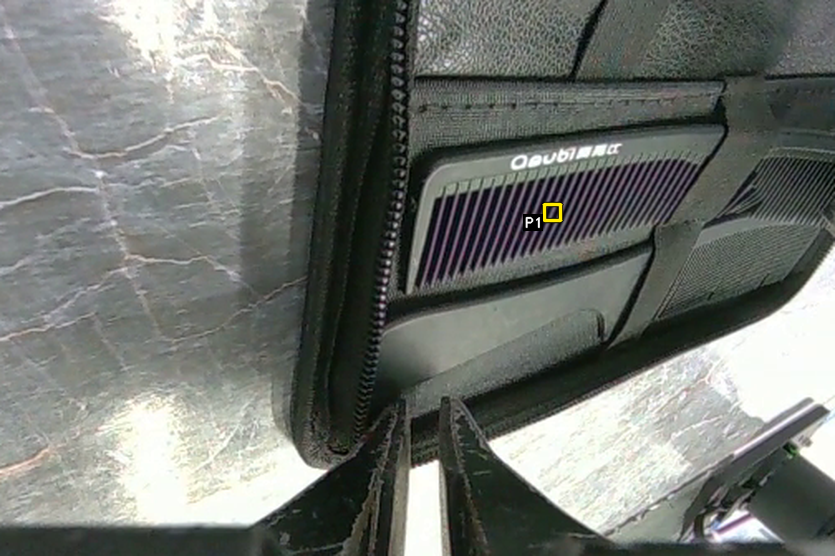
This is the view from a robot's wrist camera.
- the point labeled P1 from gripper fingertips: 5.4 centimetres.
